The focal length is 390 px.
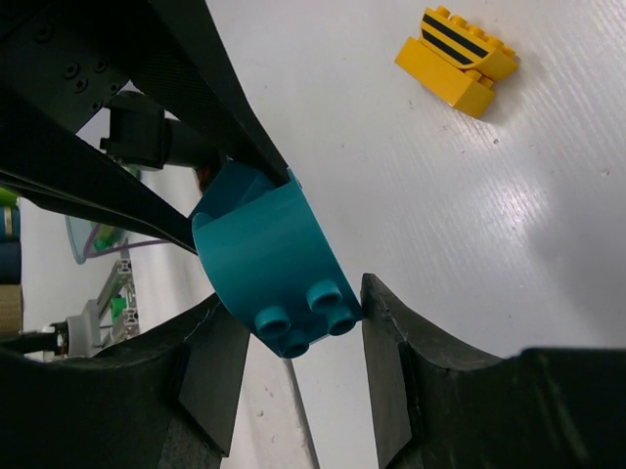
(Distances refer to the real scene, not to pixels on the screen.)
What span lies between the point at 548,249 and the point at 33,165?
0.779ft

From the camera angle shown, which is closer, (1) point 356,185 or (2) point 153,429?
(2) point 153,429

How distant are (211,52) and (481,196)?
0.20m

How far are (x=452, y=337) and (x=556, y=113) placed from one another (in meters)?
0.19

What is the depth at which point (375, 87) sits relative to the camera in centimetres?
32.0

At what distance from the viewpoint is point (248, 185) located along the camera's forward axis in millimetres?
122

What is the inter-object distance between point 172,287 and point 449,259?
0.55 meters

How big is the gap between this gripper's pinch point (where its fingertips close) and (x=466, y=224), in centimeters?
15.1

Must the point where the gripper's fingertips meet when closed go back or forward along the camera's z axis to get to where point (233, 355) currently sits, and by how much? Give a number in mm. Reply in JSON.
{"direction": "back", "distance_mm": 36}

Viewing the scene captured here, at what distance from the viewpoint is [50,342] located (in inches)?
37.27

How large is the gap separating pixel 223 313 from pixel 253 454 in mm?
440

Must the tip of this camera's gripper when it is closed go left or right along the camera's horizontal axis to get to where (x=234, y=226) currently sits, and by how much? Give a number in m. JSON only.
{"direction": "left", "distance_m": 0.017}

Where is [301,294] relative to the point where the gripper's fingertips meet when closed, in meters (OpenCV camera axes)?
(0.000, -0.002, -0.046)

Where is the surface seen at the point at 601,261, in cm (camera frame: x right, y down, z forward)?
(14.7, 1.5, 19.9)

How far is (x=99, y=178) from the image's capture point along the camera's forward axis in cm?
9.7

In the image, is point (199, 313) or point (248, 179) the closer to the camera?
point (199, 313)

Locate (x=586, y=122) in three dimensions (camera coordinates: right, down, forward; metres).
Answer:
(0.143, -0.059, 0.205)

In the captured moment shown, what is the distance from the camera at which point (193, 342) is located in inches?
3.19

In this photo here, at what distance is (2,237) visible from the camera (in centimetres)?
203.9

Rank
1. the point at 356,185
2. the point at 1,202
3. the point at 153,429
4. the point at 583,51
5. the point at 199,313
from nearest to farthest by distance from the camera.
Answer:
the point at 153,429, the point at 199,313, the point at 583,51, the point at 356,185, the point at 1,202

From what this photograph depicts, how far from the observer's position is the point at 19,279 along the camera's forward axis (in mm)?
2038

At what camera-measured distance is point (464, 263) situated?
10.17 inches

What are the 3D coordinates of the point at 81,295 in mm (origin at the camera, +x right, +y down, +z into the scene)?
(-932, 245, 1483)

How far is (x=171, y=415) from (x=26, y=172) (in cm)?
6.2

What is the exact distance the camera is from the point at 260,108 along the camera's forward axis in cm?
45.9

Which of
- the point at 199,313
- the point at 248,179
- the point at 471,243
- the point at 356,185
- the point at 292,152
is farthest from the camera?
the point at 292,152

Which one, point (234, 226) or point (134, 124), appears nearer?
point (234, 226)
